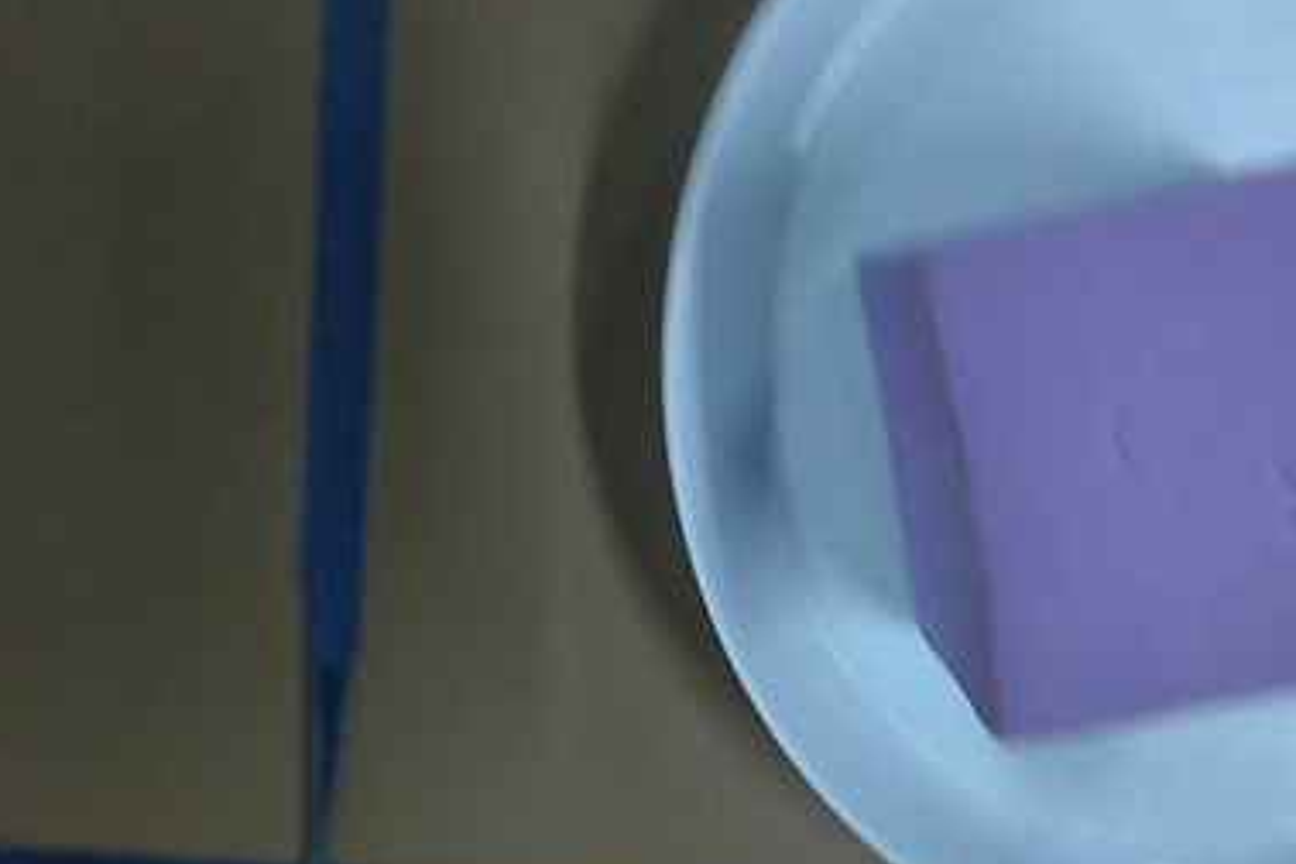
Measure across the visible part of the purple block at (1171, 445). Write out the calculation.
Physical span ≈ 6.4 cm
Edges: (1130, 204), (1215, 701)
Apparent span = √((1215 − 1130)² + (701 − 204)²) = 504 px
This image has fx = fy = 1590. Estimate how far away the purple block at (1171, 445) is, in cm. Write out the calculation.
Distance from the camera = focal length × physical span / apparent span = 1590 × 6.4 / 504 = 20.2 cm
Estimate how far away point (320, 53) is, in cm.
24.3
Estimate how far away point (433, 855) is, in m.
0.265
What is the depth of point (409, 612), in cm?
25.7
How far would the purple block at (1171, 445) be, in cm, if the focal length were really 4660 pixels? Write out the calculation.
Distance from the camera = focal length × physical span / apparent span = 4660 × 6.4 / 504 = 59.2 cm
